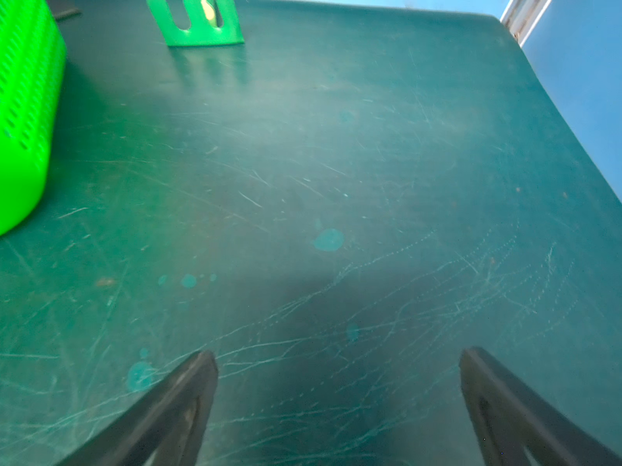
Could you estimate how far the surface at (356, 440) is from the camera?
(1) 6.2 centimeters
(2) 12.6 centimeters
2
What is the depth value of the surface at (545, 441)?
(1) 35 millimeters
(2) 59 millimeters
2
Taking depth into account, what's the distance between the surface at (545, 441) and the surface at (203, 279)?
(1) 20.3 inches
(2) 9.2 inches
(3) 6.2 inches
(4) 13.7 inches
3
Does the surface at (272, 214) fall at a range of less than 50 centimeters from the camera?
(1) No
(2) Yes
2
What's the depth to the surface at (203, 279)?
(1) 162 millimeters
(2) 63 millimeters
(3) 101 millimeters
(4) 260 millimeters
1
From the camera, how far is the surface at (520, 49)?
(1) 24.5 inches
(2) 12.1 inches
2
